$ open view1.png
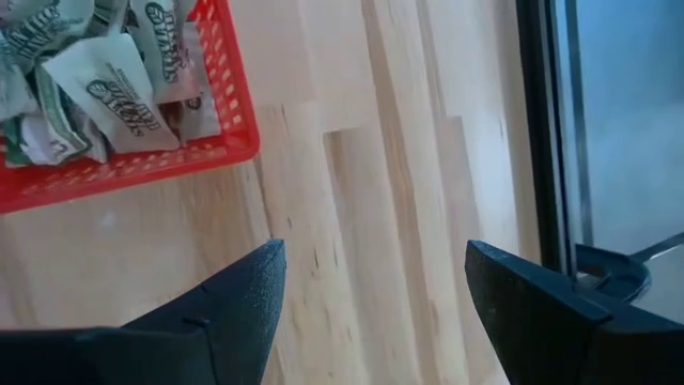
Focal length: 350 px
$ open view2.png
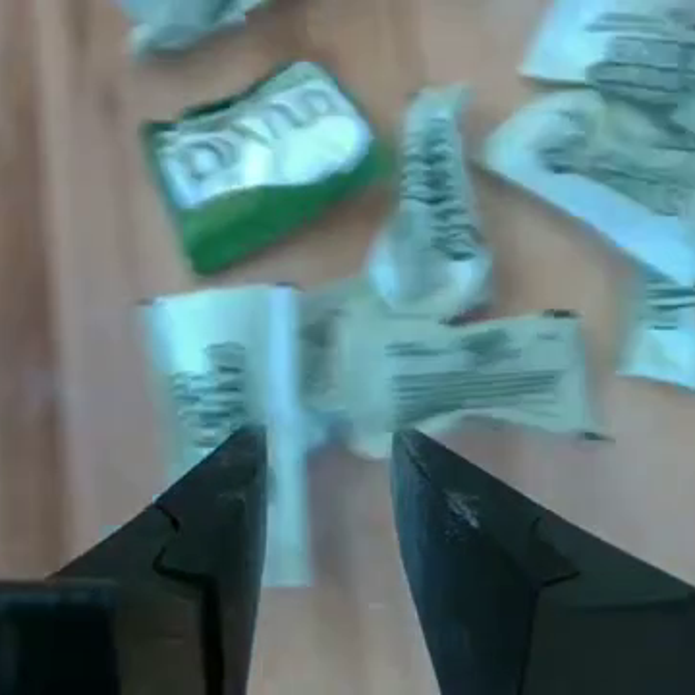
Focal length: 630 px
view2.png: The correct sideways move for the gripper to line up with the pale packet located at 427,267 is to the right.
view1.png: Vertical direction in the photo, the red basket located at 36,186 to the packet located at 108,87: up.
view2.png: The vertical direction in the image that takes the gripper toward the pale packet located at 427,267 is up.
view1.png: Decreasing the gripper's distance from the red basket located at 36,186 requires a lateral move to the left.
